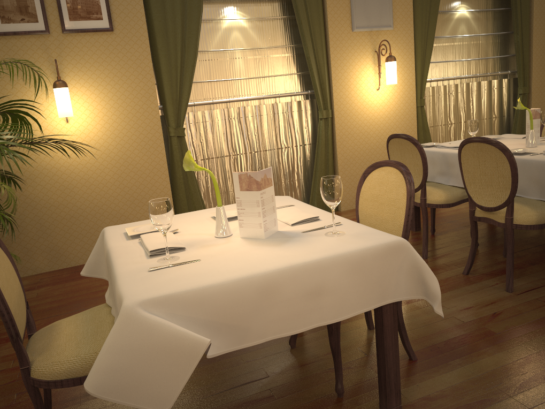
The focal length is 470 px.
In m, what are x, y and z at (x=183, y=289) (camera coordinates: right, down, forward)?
(-0.27, 0.26, 1.46)

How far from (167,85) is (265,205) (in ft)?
9.48

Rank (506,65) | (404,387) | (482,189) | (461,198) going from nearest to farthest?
1. (404,387)
2. (482,189)
3. (461,198)
4. (506,65)

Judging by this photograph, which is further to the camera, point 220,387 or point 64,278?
point 64,278

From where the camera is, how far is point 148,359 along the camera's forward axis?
1.38 meters

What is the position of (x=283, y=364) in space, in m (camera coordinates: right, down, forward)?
(0.05, 0.80, 2.38)

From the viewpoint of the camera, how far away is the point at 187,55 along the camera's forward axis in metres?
4.43

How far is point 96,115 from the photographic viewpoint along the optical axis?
4188 mm

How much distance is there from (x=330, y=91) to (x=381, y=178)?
2.96m

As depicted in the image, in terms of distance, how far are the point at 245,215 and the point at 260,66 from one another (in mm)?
3353

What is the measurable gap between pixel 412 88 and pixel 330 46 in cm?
114

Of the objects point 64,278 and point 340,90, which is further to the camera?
point 340,90

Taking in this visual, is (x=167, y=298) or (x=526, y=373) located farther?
(x=526, y=373)

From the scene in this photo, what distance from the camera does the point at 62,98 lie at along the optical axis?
3.78m

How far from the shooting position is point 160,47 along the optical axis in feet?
14.2

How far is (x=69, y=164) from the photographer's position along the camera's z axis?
13.7ft

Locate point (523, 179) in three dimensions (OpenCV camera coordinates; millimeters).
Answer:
(1653, -167, 3125)

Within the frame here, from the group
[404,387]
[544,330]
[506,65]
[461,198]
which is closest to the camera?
[404,387]

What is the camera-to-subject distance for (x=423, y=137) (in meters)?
5.61

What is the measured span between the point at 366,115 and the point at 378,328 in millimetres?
3731

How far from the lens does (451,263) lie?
11.4 ft

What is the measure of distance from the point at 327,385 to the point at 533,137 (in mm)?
2539

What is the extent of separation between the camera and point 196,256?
177 centimetres
